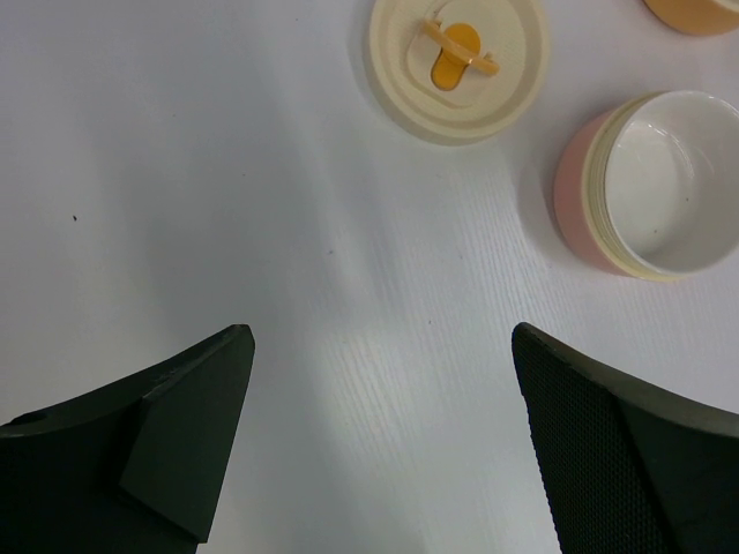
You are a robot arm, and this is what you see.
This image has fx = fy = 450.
If a tag for the gripper must sit beside it facing the lid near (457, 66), should it go on the gripper's left or right side? Format: JSON
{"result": "right"}
Is 'go right' good advice for getting the gripper to the lid, judging by the camera view? Format: JSON
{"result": "yes"}
